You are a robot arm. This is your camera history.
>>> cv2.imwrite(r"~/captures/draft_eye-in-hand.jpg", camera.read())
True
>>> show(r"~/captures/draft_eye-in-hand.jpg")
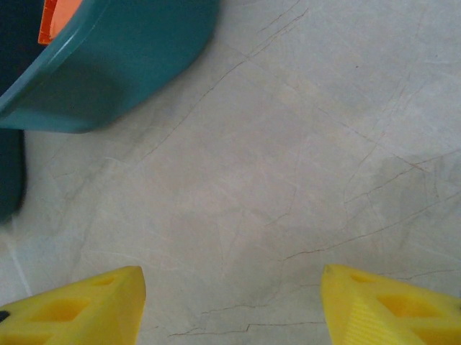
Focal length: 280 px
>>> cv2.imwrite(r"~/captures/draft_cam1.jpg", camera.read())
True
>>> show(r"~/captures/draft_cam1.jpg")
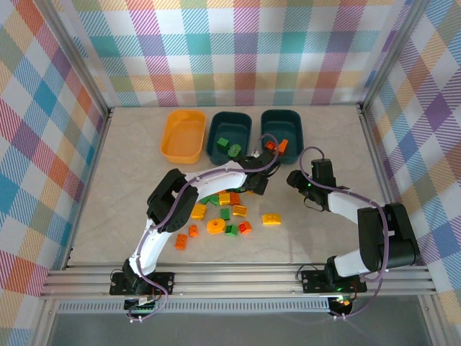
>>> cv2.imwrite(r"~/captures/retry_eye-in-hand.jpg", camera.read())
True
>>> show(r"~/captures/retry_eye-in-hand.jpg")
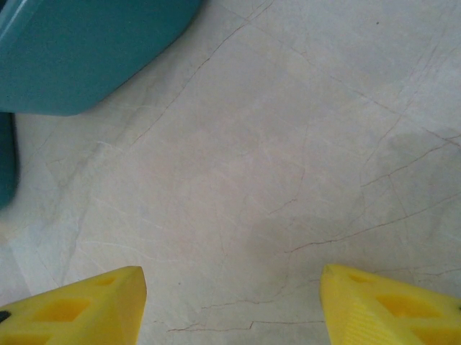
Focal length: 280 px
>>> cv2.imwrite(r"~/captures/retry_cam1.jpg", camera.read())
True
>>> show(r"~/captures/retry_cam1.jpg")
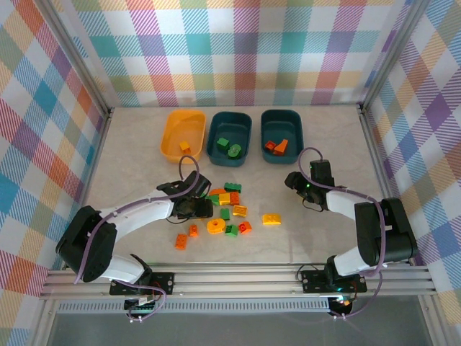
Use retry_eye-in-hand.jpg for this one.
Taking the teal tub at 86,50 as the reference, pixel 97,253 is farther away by 0.062 meters.
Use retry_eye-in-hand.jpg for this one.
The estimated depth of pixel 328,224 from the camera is 0.097 meters.
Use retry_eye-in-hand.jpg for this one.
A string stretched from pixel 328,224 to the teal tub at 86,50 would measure 0.110 meters.
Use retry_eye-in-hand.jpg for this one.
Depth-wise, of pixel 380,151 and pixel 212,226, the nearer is pixel 380,151.
